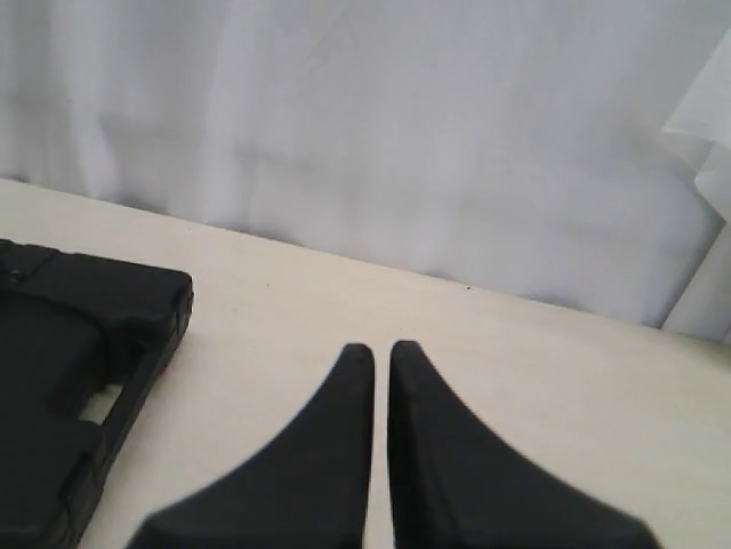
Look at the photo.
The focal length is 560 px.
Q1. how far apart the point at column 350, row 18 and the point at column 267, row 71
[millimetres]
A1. 112

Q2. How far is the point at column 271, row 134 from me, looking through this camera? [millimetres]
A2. 688

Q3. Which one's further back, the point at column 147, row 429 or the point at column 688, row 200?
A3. point at column 688, row 200

